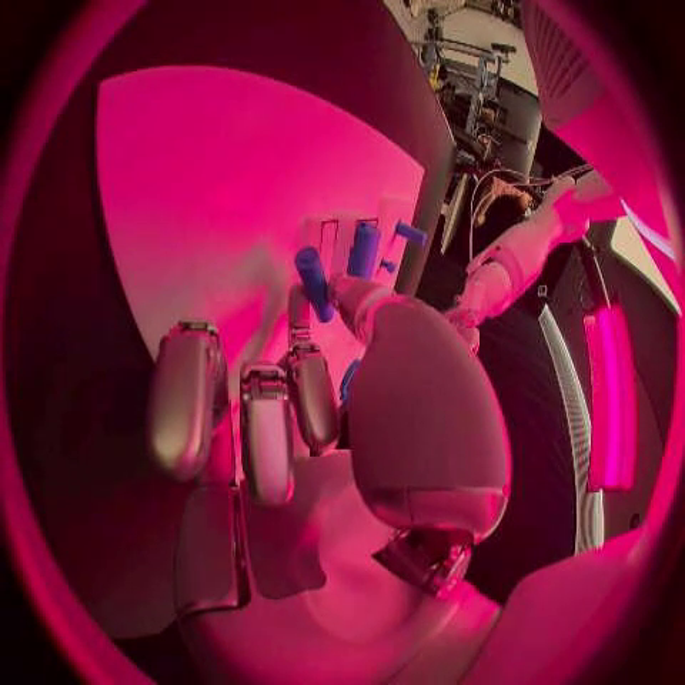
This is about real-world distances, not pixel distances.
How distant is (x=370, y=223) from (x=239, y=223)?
0.113 meters

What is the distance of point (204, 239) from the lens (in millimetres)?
72

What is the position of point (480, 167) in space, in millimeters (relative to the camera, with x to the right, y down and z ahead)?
(463, -453, 430)

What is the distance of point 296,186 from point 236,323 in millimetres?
77

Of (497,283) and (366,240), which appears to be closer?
(366,240)

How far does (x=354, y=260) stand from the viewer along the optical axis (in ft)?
0.524

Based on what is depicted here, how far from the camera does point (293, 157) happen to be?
0.091 m

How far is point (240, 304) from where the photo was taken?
0.105 metres

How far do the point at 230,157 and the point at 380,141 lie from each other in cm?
15.1

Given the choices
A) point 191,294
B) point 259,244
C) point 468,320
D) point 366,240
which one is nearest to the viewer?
point 191,294

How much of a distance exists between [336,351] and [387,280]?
0.142 m

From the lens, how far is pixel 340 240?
14.4 cm

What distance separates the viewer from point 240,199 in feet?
0.259

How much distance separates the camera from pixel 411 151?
20.9cm

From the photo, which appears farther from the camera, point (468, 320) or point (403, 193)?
point (468, 320)

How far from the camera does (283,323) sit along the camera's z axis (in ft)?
0.476

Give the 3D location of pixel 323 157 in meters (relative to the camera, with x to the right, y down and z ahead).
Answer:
(-0.011, -0.100, 0.108)

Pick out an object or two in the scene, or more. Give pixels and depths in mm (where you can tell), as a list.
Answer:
- board [214, 213]: 71 mm
- blue peg [313, 281]
